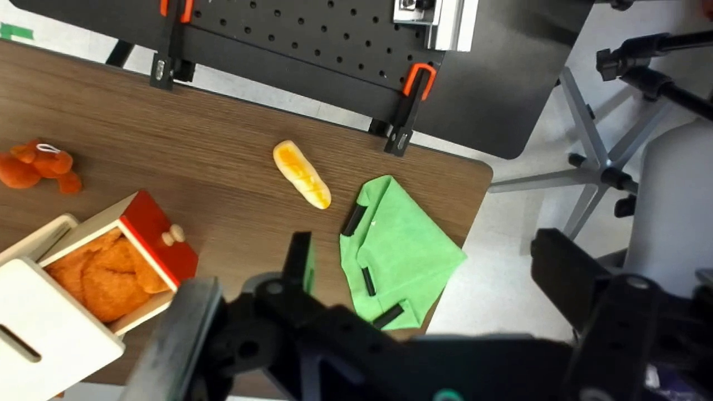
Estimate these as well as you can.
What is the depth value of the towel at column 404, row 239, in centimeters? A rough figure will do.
57
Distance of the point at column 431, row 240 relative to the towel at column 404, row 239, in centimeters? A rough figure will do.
4
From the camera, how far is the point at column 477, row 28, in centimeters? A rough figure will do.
48
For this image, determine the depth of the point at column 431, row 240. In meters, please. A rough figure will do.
0.58
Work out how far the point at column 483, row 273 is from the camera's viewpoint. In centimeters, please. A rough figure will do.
148
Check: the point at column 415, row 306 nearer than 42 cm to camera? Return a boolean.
false
